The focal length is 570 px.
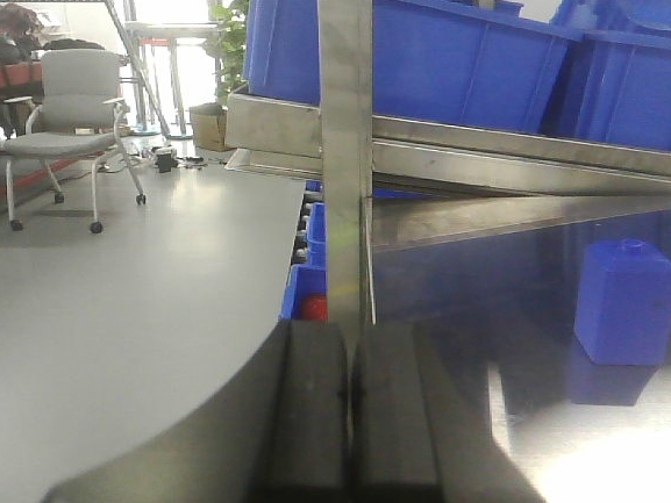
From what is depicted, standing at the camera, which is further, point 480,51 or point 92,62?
point 92,62

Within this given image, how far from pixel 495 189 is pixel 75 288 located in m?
1.70

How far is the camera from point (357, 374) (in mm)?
96

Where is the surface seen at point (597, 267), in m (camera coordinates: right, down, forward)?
(0.167, 0.010, 0.372)

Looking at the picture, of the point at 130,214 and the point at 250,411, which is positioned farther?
the point at 130,214

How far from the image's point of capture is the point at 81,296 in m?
1.95

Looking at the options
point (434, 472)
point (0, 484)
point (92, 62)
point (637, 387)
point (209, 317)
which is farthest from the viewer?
point (92, 62)

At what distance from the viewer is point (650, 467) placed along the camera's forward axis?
0.29 metres

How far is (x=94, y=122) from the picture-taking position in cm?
271.6

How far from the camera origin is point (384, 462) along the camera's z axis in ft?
0.24

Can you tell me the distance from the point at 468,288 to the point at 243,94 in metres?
0.42

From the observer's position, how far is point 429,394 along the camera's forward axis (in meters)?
0.09

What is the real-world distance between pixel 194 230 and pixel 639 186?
6.688ft

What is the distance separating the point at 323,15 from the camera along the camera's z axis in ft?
2.12

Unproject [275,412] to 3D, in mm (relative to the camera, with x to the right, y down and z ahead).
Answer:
(-9, 23, 84)

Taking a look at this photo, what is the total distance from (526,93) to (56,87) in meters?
2.50

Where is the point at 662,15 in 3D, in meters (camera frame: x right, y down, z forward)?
(0.570, -0.413, 1.001)

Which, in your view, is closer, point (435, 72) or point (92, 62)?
point (435, 72)

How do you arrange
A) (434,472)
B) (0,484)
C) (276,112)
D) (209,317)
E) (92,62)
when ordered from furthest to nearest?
(92,62)
(209,317)
(0,484)
(276,112)
(434,472)

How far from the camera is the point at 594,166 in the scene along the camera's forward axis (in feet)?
2.51

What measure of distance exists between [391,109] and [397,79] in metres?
0.04

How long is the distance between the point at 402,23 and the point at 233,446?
2.520ft

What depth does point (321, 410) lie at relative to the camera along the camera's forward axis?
88 millimetres
